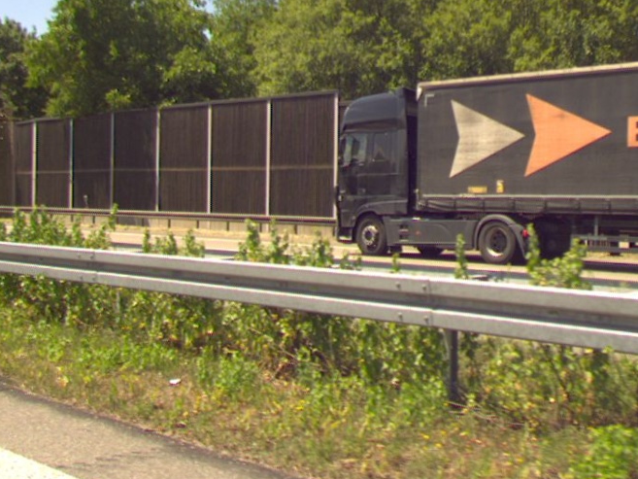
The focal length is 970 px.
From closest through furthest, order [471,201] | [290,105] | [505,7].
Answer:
[471,201], [505,7], [290,105]

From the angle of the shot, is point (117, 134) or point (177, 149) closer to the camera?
point (177, 149)

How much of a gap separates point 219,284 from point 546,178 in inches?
510

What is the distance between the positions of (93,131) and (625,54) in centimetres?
2832

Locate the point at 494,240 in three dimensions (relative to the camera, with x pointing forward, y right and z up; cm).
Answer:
(2028, 373, -2)

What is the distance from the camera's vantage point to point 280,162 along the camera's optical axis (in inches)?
1528

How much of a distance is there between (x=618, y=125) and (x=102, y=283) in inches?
488

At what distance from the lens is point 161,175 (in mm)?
45122

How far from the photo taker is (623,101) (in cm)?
1805

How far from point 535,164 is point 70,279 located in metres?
12.6

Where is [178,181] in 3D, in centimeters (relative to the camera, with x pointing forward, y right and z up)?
(4408, -623, 258)

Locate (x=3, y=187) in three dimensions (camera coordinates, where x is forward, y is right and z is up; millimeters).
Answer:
(57887, -18158, 3039)

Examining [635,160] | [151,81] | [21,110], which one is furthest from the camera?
[21,110]

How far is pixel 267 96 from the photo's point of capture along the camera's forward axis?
45419mm

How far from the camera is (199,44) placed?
48409mm

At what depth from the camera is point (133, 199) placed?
4681 cm

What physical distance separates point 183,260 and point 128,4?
1609 inches

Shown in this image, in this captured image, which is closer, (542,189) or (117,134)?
(542,189)

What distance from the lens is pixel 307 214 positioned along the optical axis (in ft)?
124

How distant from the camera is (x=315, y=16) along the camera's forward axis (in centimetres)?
3866

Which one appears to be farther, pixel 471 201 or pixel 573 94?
pixel 471 201

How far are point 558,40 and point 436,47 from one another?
220 inches

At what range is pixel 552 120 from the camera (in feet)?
63.2
